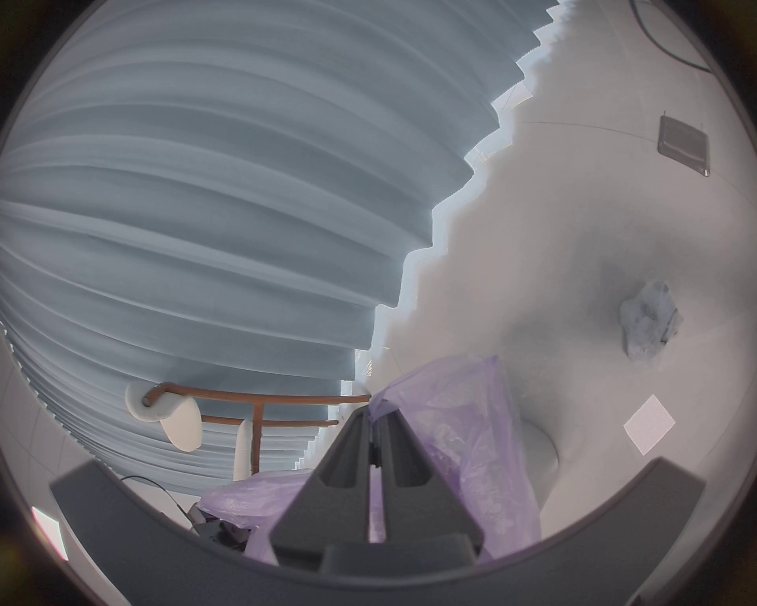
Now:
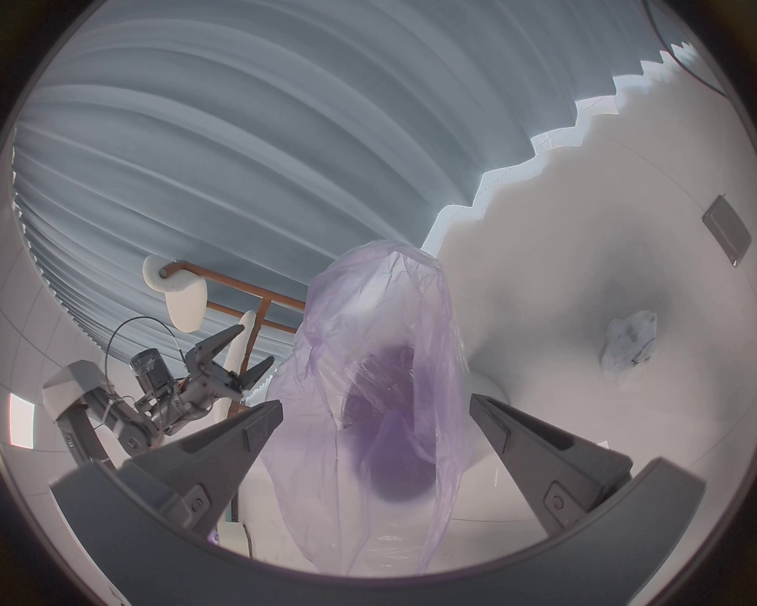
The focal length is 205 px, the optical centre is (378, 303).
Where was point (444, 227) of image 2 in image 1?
[414, 275]
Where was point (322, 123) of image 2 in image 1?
[262, 213]
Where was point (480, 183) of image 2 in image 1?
[433, 220]
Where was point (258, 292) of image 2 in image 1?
[249, 399]
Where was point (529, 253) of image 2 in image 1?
[508, 270]
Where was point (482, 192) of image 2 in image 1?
[438, 227]
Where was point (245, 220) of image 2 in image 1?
[216, 327]
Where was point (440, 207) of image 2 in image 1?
[403, 257]
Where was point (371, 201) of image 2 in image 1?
[333, 276]
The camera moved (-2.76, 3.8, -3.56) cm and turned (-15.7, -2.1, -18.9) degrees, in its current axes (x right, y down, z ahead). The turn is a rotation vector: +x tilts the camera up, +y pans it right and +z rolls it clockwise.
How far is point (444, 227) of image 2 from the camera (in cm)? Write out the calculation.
Match in image 1: (414, 275)
Lens distortion: small
Without the rotation = (414, 275) rotated by (15.7, 2.1, 18.9) degrees = (442, 231)
Parallax in y = 231 − 227 = 4 px, too small to triangulate
Depth ≈ 63.5 cm
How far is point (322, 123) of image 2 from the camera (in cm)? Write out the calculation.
Match in image 1: (262, 213)
Lens distortion: too large to triangulate
Depth ≈ 39.2 cm
